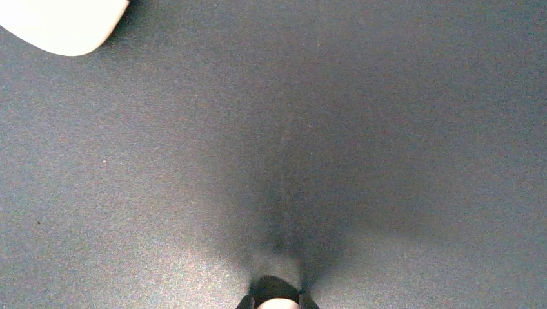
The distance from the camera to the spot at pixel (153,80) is 10 centimetres.
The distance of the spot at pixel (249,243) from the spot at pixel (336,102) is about 6 centimetres.
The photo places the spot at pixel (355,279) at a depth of 11 centimetres.
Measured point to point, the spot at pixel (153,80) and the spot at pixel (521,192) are 14 centimetres apart.
